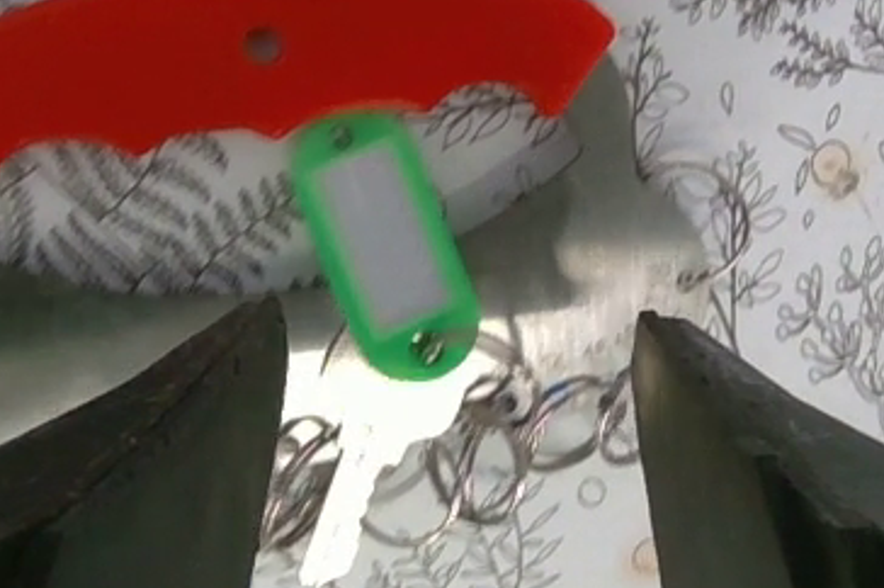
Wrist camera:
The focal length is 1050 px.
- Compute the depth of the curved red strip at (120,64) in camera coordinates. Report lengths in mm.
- The curved red strip at (120,64) sits about 160 millimetres away.
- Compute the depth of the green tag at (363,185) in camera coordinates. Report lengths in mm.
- The green tag at (363,185) sits about 178 millimetres away.
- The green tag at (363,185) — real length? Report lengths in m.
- I'd say 0.048 metres.
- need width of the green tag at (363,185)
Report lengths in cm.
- Around 2.2 centimetres across.
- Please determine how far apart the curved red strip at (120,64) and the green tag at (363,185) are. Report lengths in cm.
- Looks like 4.4 centimetres.
